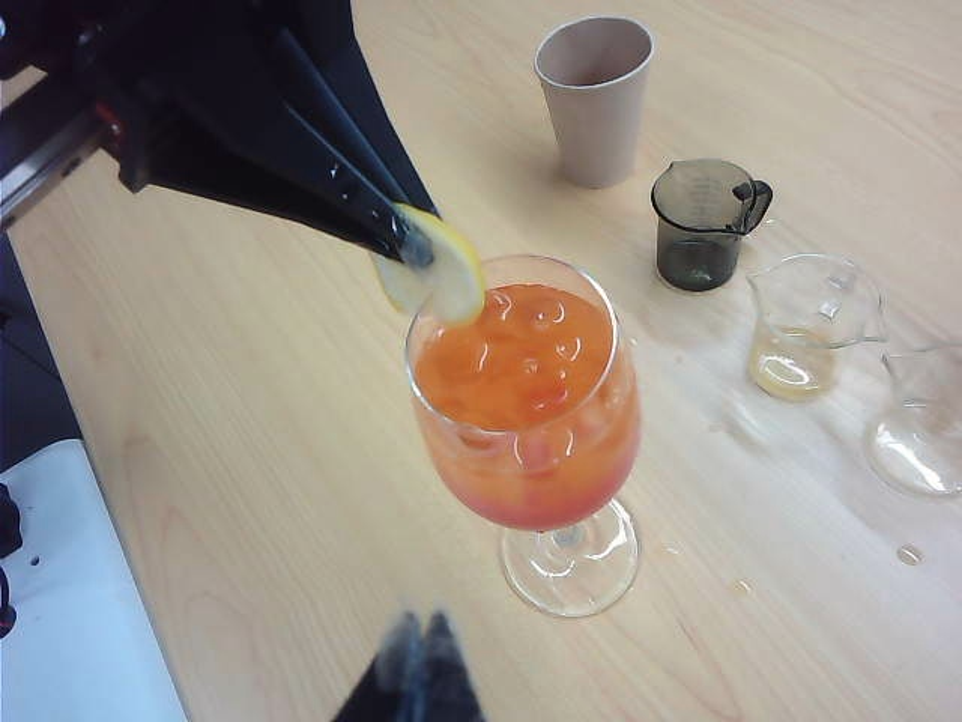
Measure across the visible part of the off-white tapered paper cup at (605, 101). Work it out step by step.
Real span ~ 6.5 cm
Edge pixels: (544, 91), (640, 108)
Span in pixels = sqrt((640 - 544)**2 + (108 - 91)**2) = 97 px
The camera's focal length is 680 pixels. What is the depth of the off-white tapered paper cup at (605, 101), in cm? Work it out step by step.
Distance from the camera = focal length * real span / span in pixels = 680 * 6.5 / 97 = 45.6 cm
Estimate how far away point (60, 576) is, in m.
0.415
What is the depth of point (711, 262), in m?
0.419
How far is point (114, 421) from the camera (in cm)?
47.2
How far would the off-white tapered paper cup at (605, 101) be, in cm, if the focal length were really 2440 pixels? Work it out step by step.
Distance from the camera = focal length * real span / span in pixels = 2440 * 6.5 / 97 = 163.5 cm
